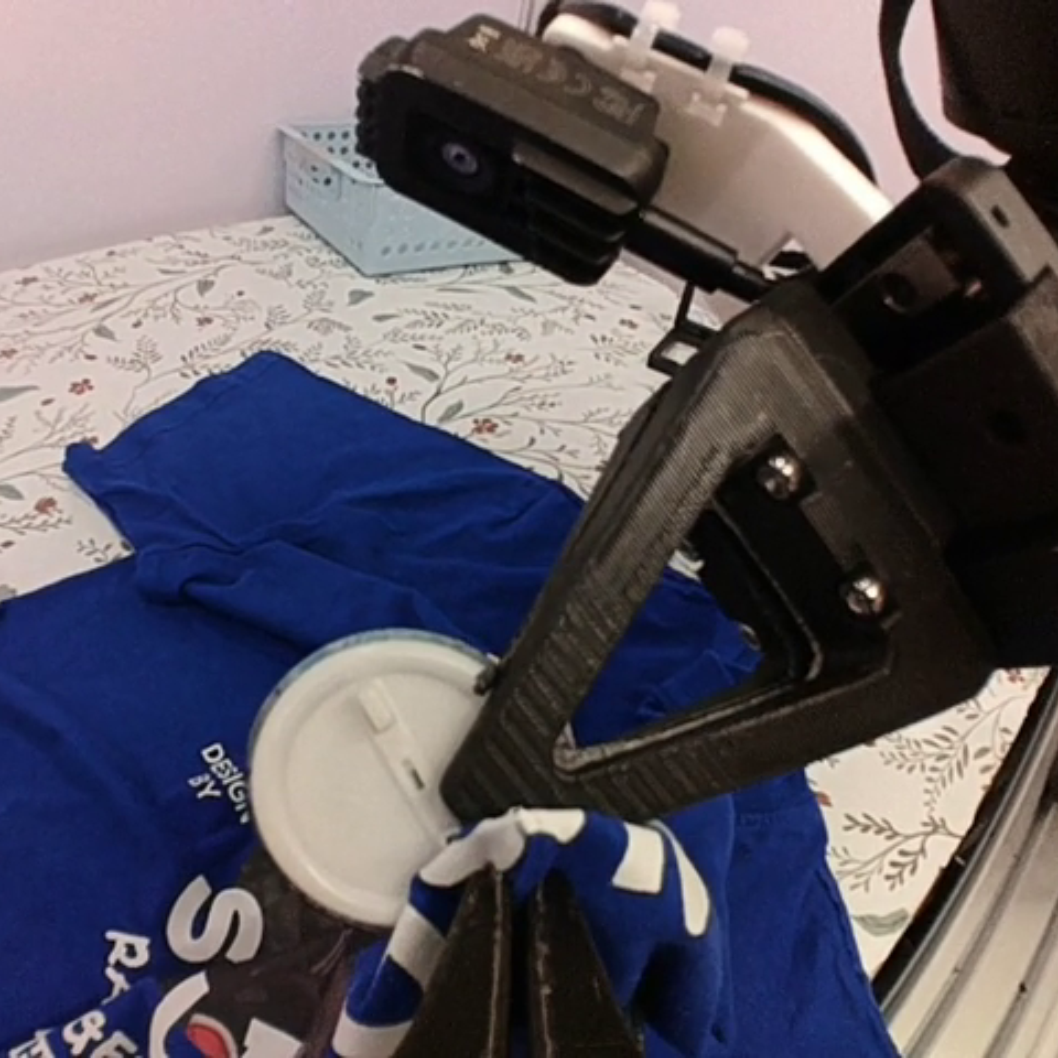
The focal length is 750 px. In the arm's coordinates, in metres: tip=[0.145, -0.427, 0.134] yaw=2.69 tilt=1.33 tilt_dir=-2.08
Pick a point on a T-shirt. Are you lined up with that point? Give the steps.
T-shirt: pixel (45, 876)
Going straight down, the gripper lands at: (424, 1049)
Offset right in the picture ≈ -0.124 m
Offset up in the picture ≈ 0.033 m
Picture right, in the arm's axes = (cos(yaw), sin(yaw)) = (cos(2.69), sin(2.69)) = (-0.900, 0.436)
Picture up, in the arm's axes = (-sin(yaw), cos(yaw)) = (-0.436, -0.900)
Move = offset right · picture right + offset up · picture up = -0.124 · (-0.900, 0.436) + 0.033 · (-0.436, -0.900) = (0.097, -0.084) m
Target = tip + move = (0.145, -0.427) + (0.097, -0.084) = (0.242, -0.511) m
Length of the move = √(0.097² + (-0.084)²) = 0.128 m
Lined up (within 0.02 m)? 0.128 ≥ 0.02, so no
